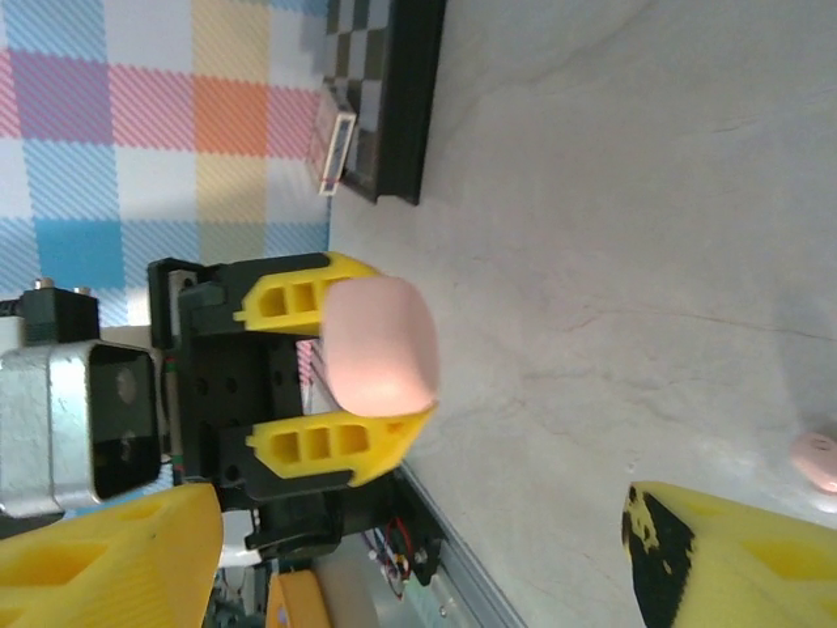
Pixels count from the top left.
How much farther forward along the tool axis is the small pink plastic earbud at pixel <812, 450> than the fingertips? [centimetres] Roughly is fine.
Estimated 8 cm.

What's the lateral misalignment of the small pink plastic earbud at pixel <812, 450> relative to the jaws? [centimetres] Roughly is fine.
It's 14 cm right.

